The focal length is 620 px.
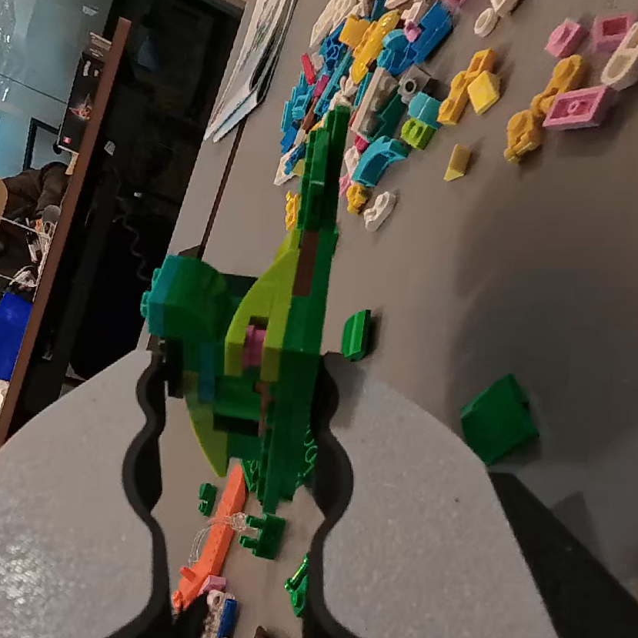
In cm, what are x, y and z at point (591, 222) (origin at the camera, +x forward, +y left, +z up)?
(15.3, -5.9, 1.9)

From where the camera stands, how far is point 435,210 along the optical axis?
215 mm

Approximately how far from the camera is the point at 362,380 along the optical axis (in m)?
0.117

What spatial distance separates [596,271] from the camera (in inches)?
5.76

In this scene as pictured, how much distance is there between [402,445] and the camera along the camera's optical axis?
100 millimetres

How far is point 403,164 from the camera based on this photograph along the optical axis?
0.247 m

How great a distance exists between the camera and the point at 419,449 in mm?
99

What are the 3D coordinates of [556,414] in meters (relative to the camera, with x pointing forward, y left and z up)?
(0.140, -0.050, -0.022)

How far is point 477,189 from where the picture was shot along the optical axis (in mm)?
199

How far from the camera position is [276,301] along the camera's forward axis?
0.380 feet

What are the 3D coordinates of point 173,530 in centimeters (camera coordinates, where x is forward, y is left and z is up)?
(33.9, 8.6, -12.5)

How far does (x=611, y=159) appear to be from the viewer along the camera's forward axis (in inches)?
6.16
